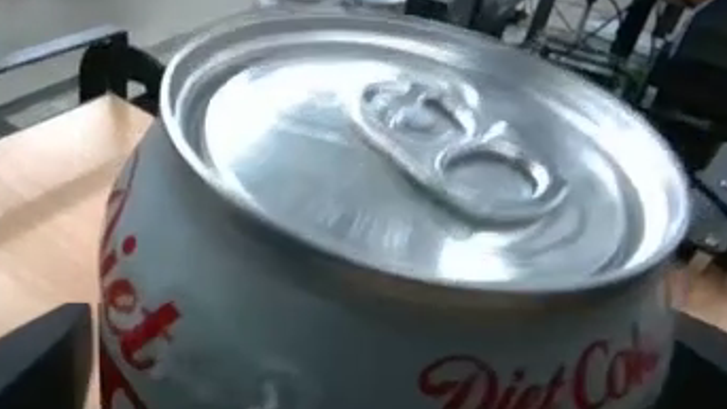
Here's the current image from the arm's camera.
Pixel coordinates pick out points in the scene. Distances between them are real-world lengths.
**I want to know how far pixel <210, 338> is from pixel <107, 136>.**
Around 239 mm.

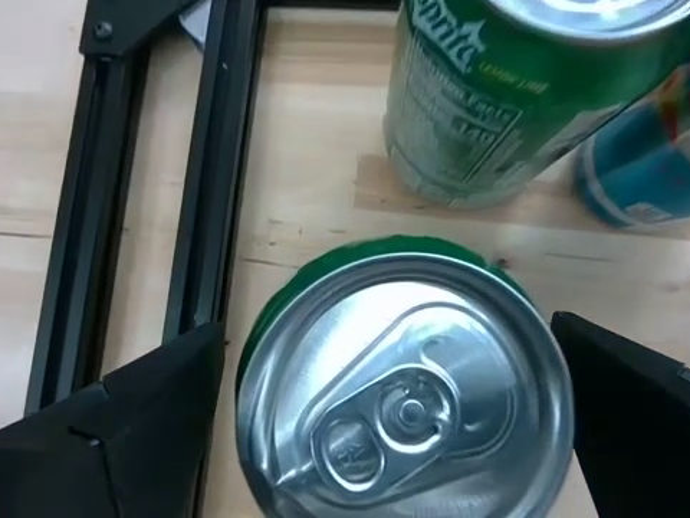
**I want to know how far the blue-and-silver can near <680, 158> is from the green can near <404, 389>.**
Around 119 mm.

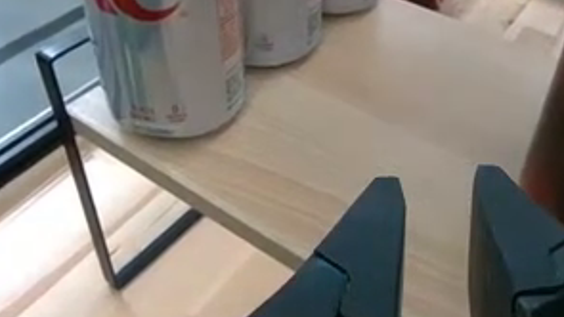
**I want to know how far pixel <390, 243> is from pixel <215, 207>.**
Around 194 mm.

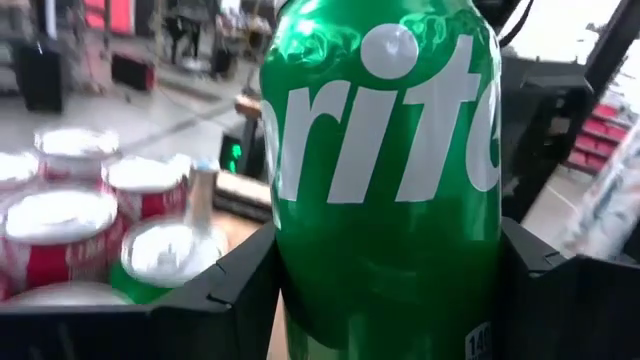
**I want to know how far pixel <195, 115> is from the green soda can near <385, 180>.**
Around 4075 mm.

